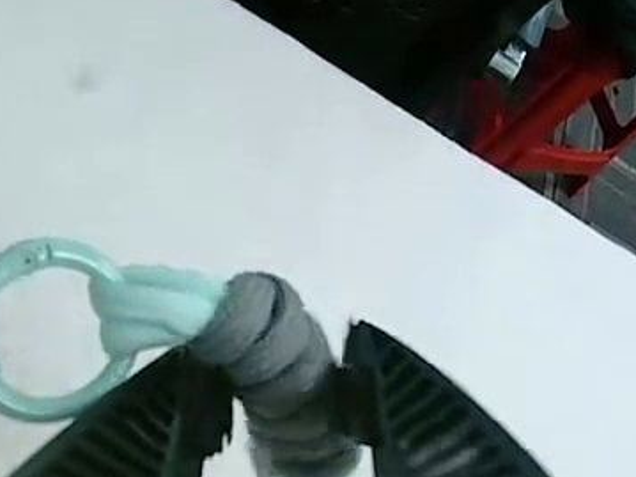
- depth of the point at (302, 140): 40.2 cm
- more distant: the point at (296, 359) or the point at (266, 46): the point at (266, 46)
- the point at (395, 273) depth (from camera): 38.9 cm
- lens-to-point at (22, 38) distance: 36.1 cm
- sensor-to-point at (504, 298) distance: 40.9 cm
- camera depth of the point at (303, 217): 38.1 cm
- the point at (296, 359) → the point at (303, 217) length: 26.0 cm
